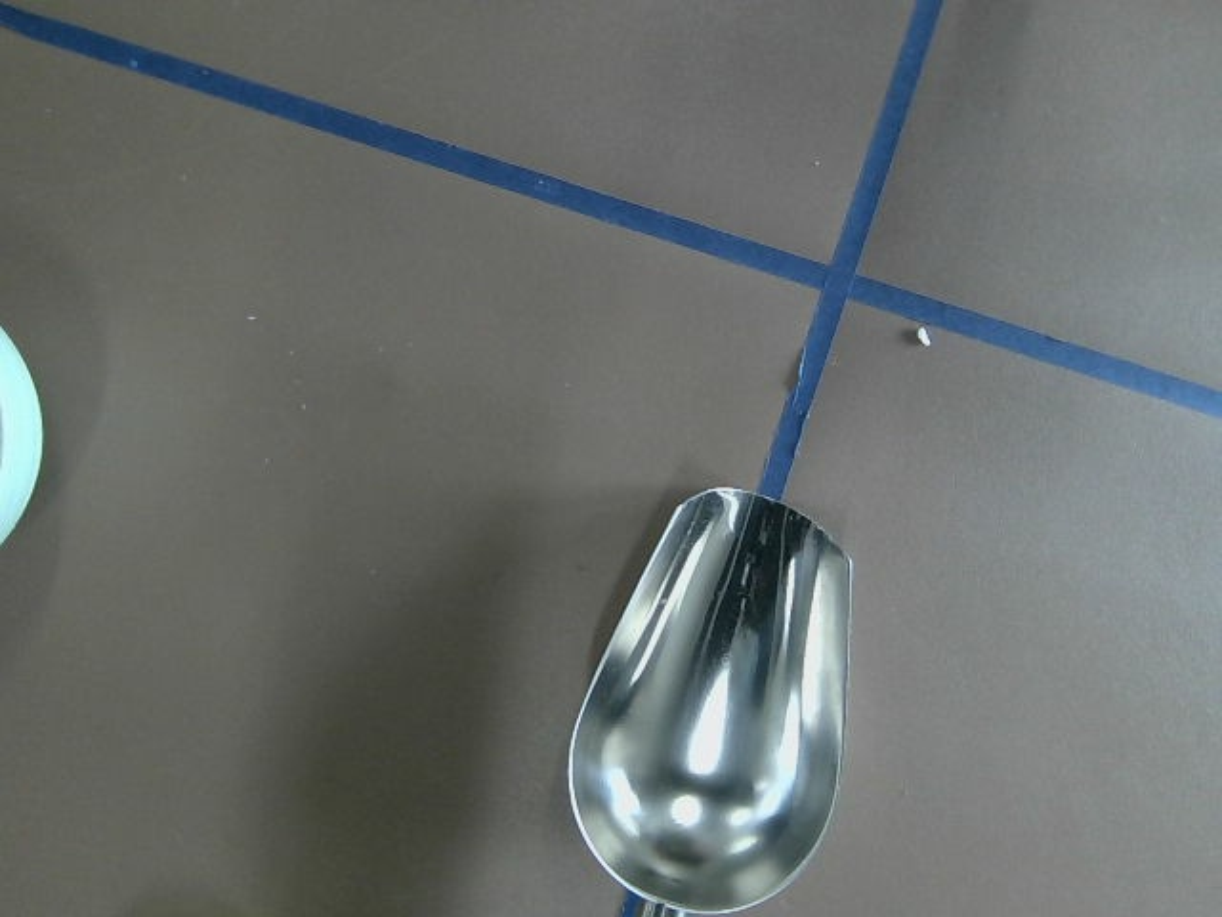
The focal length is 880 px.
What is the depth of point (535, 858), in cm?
35.1
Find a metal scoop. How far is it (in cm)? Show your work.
Pixel: (707, 746)
Edges: (590, 687), (843, 724)
Apparent span = sqrt((843 - 590)^2 + (724 - 687)^2) = 256 px
Physical span ≈ 9.7 cm
Depth = focal length * physical span / apparent span = 880 * 9.7 / 256 = 33.3 cm
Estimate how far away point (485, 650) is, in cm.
34.9
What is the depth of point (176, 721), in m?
0.347
